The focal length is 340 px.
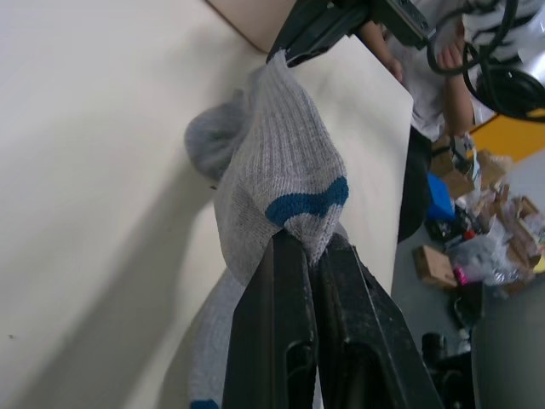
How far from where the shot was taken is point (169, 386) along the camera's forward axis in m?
0.14

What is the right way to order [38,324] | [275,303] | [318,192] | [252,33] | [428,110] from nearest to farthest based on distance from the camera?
[275,303] < [318,192] < [38,324] < [252,33] < [428,110]

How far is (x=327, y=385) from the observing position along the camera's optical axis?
0.06 m

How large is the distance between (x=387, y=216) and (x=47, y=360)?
30.3 cm

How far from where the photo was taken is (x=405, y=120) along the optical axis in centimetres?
53.2

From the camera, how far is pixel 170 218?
0.638 ft

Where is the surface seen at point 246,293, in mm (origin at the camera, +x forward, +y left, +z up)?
(67, 5, -18)

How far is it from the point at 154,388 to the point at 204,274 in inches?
2.40

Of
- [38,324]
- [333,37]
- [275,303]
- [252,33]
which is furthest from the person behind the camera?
[252,33]

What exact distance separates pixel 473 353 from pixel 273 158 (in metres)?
0.25

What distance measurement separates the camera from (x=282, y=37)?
0.20m

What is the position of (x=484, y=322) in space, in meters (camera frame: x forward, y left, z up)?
(0.252, -0.162, -0.091)

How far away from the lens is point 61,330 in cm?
13.6

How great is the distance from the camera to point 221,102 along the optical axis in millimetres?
274

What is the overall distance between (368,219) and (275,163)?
250mm

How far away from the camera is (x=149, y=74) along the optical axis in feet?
0.80

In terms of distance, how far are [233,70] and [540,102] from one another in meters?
0.28

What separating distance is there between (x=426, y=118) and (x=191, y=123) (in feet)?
3.24

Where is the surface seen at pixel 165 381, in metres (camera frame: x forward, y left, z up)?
(0.146, 0.047, -0.078)

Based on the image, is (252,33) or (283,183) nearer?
(283,183)

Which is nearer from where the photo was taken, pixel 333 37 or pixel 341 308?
pixel 341 308

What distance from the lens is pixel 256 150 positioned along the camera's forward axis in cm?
10.2

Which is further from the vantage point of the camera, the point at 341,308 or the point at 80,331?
the point at 80,331
